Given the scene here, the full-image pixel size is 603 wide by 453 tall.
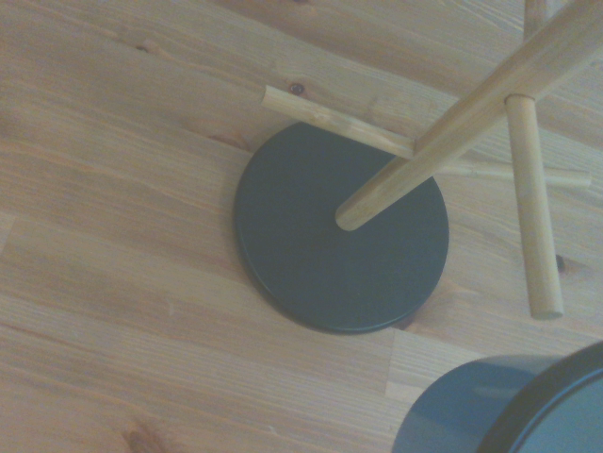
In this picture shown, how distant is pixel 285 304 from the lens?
0.369 m

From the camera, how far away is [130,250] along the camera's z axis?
36.6 centimetres

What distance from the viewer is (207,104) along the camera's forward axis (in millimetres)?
407

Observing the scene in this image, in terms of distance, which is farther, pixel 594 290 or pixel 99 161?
pixel 594 290

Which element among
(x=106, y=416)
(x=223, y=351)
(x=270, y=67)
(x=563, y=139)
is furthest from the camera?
(x=563, y=139)

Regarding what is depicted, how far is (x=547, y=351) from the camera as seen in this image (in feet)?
1.390

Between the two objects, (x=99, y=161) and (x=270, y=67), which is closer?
(x=99, y=161)

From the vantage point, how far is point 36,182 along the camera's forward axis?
1.191 ft

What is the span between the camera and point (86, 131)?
38.0 cm

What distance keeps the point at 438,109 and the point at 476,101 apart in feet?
0.845

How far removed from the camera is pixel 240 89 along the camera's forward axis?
1.367 feet

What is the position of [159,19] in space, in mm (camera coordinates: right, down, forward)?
(-100, -154, 415)

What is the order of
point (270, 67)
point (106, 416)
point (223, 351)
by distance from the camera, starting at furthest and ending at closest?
point (270, 67), point (223, 351), point (106, 416)

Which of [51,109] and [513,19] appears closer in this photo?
[51,109]

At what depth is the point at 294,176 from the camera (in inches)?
15.47

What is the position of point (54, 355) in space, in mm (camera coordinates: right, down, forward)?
(-144, 72, 340)

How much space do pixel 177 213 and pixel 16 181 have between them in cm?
10.0

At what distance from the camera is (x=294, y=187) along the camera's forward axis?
1.282ft

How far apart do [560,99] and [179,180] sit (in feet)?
1.083

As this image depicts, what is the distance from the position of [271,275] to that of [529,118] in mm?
215

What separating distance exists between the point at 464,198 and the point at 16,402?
334mm

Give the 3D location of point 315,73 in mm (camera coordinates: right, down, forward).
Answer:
(12, -122, 436)

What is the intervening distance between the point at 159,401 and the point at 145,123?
0.184 m
